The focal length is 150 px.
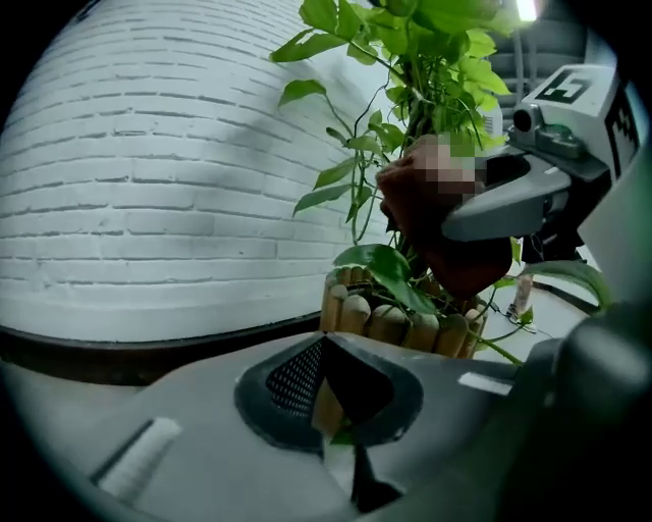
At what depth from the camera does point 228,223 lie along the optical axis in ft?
1.23

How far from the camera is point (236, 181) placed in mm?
365

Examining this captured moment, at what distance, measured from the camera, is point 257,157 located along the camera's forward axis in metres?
0.38

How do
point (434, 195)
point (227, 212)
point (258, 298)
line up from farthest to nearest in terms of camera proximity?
1. point (258, 298)
2. point (227, 212)
3. point (434, 195)

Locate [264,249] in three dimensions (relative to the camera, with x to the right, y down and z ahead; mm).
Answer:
(-192, -28, 454)

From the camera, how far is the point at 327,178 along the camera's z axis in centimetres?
45.7

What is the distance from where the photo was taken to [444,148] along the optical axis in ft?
0.21

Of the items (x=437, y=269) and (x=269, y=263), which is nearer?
(x=437, y=269)

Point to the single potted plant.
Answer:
(408, 143)

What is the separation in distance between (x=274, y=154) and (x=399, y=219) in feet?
1.56

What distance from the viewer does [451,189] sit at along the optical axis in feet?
0.23

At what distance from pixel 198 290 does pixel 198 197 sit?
0.25 m

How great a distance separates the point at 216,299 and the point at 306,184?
46.4 centimetres

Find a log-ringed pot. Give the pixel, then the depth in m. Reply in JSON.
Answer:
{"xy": [408, 324], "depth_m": 0.186}

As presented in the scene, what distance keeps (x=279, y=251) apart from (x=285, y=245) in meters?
0.03

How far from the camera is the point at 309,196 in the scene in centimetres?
29.7

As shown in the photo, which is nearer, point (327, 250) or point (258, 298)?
point (258, 298)

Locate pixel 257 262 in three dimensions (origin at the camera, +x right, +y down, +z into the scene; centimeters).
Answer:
(-21.2, 1.3, 44.7)

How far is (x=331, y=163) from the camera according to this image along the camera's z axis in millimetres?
544
